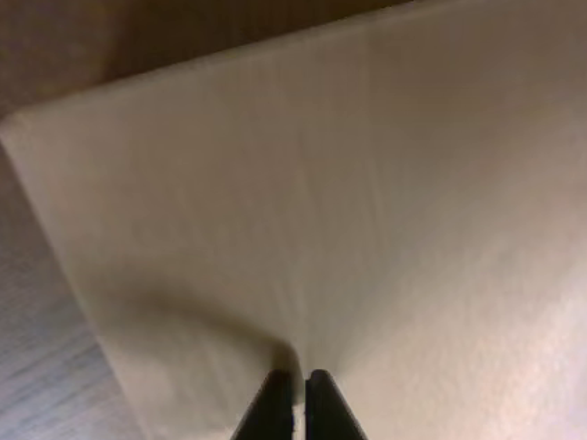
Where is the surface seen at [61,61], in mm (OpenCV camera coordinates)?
(-81, -55, 159)

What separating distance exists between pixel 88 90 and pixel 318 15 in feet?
0.299

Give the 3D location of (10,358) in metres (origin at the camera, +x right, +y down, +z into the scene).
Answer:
(-0.112, 0.055, 0.179)

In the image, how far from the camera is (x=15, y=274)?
6.77 inches

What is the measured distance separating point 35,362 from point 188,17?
0.148 meters

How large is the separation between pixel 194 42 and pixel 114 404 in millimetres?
154

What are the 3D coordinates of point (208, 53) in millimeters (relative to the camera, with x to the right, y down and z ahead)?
(-32, -62, 171)

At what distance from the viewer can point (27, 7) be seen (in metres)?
0.153

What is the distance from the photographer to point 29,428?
0.188 metres

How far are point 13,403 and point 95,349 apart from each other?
0.127 feet

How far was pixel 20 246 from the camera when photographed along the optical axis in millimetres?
170

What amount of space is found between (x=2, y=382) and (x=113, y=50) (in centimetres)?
13.7

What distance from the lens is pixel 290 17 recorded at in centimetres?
17.6

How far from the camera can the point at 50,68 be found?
15.9 cm

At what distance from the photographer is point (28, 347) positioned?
0.589ft

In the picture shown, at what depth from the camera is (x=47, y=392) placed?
186 millimetres

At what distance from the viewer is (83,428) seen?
19.4cm

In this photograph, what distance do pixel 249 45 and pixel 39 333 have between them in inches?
5.53
